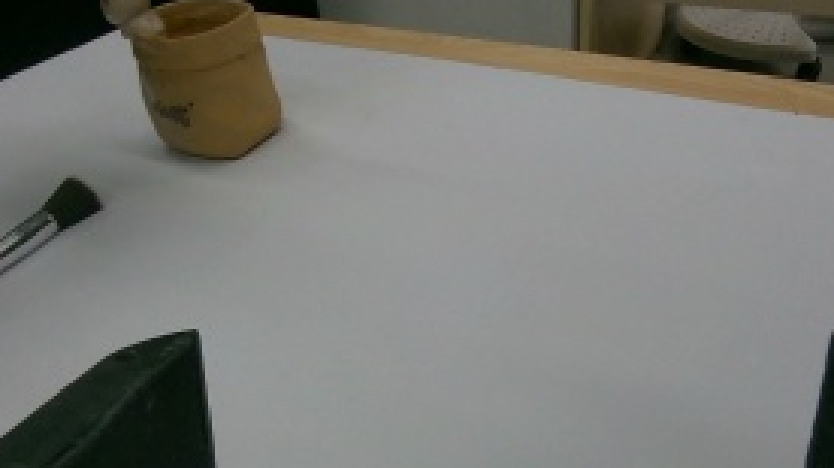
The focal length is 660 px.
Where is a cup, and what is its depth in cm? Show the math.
Position in the image: (213, 101)
Edge pixels: (182, 0), (228, 156)
Size in the image = sqrt((228 - 182)**2 + (156 - 0)**2) = 163 px
Actual size ~ 10.4 cm
Distance = focal length * actual size / size in the image = 660 * 10.4 / 163 = 42.1 cm
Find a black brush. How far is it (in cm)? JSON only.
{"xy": [71, 206], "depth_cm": 36.8}
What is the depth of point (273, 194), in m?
0.376
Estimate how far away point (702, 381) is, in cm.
24.5
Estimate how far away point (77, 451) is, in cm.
6.3
